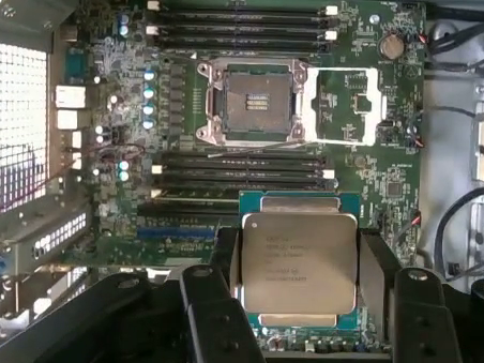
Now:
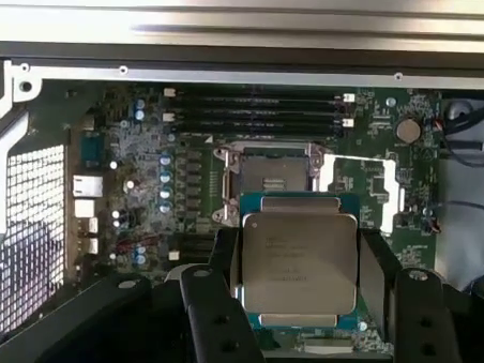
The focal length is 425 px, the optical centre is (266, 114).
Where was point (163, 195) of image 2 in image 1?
[146, 111]
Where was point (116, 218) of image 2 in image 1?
[99, 134]
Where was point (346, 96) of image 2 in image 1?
[329, 9]
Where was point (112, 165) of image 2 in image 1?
[96, 80]
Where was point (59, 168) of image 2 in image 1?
[41, 73]
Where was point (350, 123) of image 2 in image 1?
[333, 36]
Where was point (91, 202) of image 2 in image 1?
[74, 113]
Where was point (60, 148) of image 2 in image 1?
[42, 54]
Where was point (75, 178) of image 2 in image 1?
[58, 88]
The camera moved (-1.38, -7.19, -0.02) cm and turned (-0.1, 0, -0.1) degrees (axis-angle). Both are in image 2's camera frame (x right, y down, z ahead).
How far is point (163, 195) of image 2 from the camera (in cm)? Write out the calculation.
Same point in image 1: (146, 111)
Lens distortion: small
Without the rotation = (146, 111) rotated by (0.1, 0, 0.1) degrees = (146, 110)
Parallax in y = 110 − 195 = -85 px
Pixels from centre = 110 − 114 = -4 px
Depth = (focal length × move down − pixels from centre × move ahead) / parallax = (425 × (-7.19) − (-4) × (-0.02)) / (-85) = (-3055.75 − 0.08) / (-85) = -3055.83 / (-85) = 36.0 cm
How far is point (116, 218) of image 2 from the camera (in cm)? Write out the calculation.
Same point in image 1: (99, 134)
Lens distortion: small
Without the rotation = (99, 134) rotated by (0.1, 0, 0.1) degrees = (99, 133)
Parallax in y = 133 − 218 = -85 px
Pixels from centre = 133 − 114 = 19 px
Depth = (focal length × move down − pixels from centre × move ahead) / parallax = (425 × (-7.19) − 19 × (-0.02)) / (-85) = (-3055.75 − (-0.38)) / (-85) = -3055.37 / (-85) = 35.9 cm
